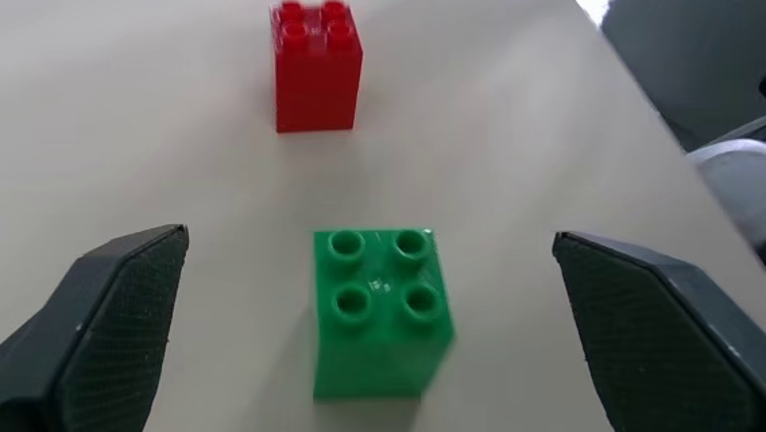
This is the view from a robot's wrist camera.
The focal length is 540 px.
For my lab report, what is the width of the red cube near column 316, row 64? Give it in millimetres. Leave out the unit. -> 32
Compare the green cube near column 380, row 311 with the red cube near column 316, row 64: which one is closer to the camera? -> green cube
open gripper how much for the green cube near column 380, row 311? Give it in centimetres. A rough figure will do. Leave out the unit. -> 3
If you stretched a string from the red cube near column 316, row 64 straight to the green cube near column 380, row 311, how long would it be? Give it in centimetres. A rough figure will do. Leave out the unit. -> 10
